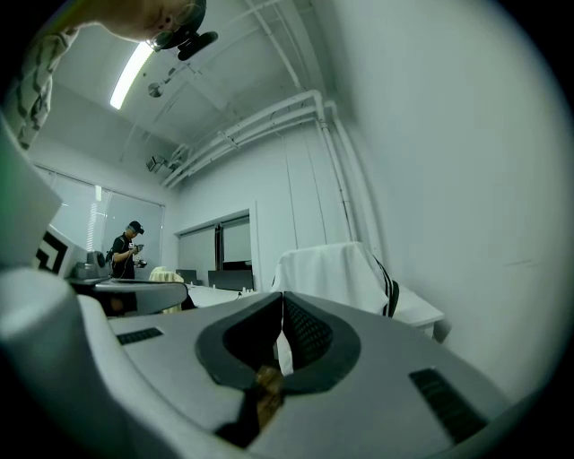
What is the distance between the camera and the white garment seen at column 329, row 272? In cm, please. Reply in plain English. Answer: The depth of the white garment seen at column 329, row 272 is 38.1 cm.
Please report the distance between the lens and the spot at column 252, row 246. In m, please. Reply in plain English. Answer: The camera is separated from the spot at column 252, row 246 by 1.556 m.
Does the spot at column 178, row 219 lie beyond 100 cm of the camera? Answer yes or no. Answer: yes
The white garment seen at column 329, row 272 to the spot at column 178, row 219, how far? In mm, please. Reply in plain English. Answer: From the white garment seen at column 329, row 272 to the spot at column 178, row 219 it is 3261 mm.
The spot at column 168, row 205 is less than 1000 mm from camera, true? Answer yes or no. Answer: no
